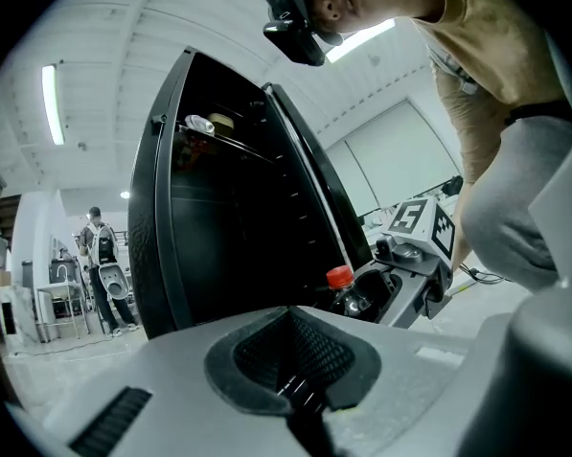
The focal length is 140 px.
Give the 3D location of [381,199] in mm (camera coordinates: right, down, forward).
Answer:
(2128, -655, 2846)

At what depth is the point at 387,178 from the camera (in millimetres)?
2719

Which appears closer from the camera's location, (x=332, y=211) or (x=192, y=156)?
(x=192, y=156)

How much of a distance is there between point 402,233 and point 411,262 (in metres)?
0.04

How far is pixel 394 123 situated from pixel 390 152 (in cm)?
77.4

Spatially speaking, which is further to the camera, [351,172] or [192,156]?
[351,172]

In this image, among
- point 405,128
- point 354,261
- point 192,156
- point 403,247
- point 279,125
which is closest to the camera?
point 403,247

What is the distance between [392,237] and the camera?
16.5 cm

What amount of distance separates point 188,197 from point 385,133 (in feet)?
13.08

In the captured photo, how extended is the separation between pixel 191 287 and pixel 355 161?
3.82m

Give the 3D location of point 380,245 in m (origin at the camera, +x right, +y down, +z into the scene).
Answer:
(0.131, 0.023, 0.177)

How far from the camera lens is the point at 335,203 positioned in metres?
0.35

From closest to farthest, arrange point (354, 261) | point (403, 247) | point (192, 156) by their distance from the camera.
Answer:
point (403, 247) → point (192, 156) → point (354, 261)

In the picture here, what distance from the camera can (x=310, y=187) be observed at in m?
0.37

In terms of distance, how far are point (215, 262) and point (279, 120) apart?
0.51 meters

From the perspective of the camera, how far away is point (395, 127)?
7.972ft

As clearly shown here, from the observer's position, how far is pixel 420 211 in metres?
0.13

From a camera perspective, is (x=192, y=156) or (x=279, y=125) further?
(x=279, y=125)

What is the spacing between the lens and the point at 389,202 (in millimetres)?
2754

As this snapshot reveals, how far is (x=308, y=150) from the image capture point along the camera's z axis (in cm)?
38.6

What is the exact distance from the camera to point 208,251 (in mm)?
404

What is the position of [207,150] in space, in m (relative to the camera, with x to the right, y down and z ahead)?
(-0.322, -0.318, 0.517)

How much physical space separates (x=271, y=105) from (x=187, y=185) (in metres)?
0.41
